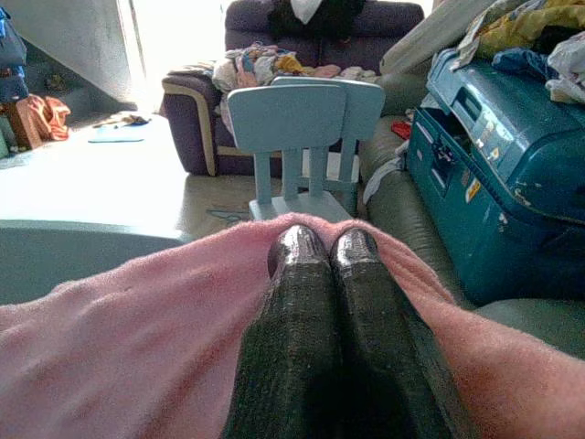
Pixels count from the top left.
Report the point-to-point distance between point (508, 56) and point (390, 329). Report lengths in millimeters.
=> 837
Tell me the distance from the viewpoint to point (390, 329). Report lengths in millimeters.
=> 61
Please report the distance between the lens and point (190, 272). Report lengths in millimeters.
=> 111
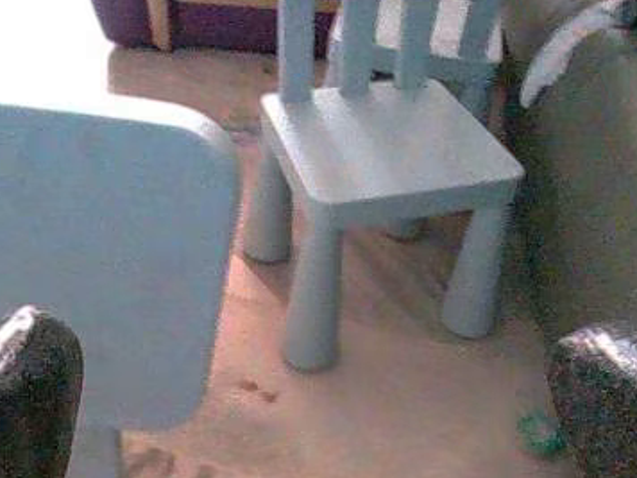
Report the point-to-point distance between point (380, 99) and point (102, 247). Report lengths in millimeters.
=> 818
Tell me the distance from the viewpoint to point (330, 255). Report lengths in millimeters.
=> 965
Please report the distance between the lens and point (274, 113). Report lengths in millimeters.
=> 1072
